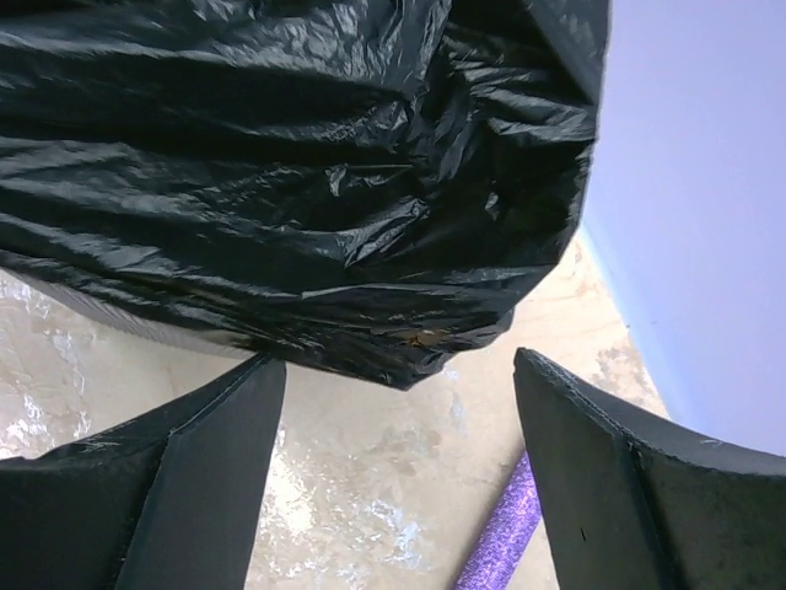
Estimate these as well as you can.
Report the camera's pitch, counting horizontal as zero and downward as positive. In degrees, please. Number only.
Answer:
63
